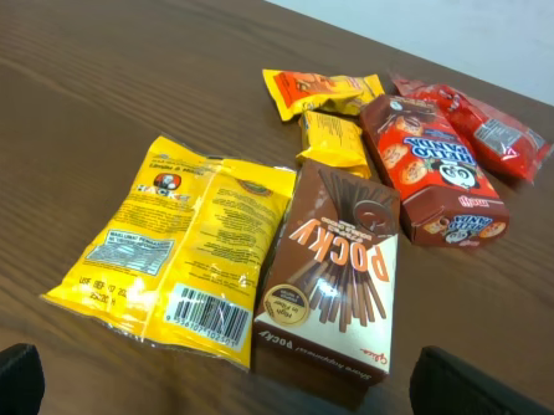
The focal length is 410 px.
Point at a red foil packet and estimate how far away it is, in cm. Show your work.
Position in the image: (512, 149)
Opposite edges: (393, 78), (539, 167)
Apparent size = √((539 - 393)² + (167 - 78)²) = 171 px
True size ≈ 15.8 cm
Distance = focal length × true size / apparent size = 410 × 15.8 / 171 = 37.9 cm
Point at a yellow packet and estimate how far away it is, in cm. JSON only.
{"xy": [162, 278], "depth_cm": 21.5}
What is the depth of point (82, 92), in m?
0.36
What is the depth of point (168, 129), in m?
0.34
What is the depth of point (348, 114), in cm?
38.7
